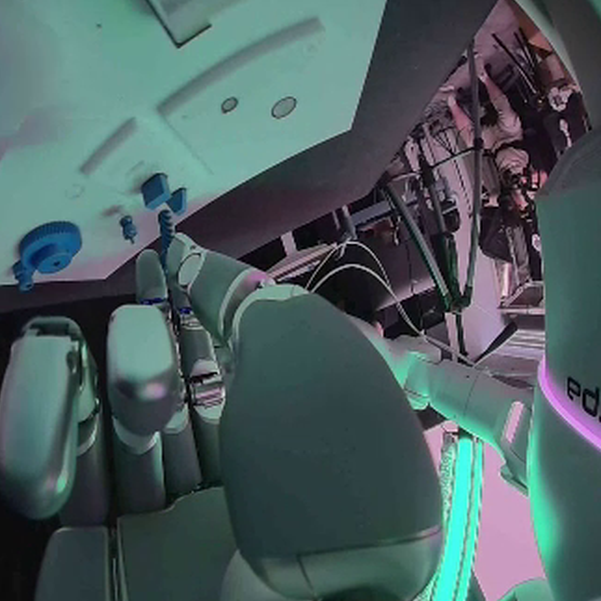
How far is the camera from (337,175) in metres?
0.447

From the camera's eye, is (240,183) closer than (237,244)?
Yes

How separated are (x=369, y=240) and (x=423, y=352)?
115.7 cm

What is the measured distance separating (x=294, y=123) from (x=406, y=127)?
224 mm

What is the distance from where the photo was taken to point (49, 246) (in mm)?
143

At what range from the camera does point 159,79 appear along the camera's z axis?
0.362 ft

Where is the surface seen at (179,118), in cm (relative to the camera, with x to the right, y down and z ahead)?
(-7.7, -10.4, 14.4)

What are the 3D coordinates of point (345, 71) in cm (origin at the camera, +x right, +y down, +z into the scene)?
(4.6, -15.7, 18.8)

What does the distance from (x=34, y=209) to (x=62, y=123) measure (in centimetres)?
7.6

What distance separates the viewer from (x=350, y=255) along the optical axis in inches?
62.49

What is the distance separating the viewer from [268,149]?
0.251m

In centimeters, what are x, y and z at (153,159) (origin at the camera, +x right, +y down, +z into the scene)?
(-11.0, -9.4, 16.4)

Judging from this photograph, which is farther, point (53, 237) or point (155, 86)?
point (53, 237)

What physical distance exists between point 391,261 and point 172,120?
1.539 meters

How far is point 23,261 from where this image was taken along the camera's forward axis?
0.418ft

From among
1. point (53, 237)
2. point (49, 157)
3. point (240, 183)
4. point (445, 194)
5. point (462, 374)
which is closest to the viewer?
point (49, 157)

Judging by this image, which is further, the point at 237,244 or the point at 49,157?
the point at 237,244

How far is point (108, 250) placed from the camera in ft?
0.804

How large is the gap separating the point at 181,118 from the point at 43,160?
0.095m

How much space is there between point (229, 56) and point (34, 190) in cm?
15.1

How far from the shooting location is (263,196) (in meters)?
0.381

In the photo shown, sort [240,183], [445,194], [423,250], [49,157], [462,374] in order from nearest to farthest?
[49,157]
[240,183]
[462,374]
[423,250]
[445,194]

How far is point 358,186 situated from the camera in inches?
22.64
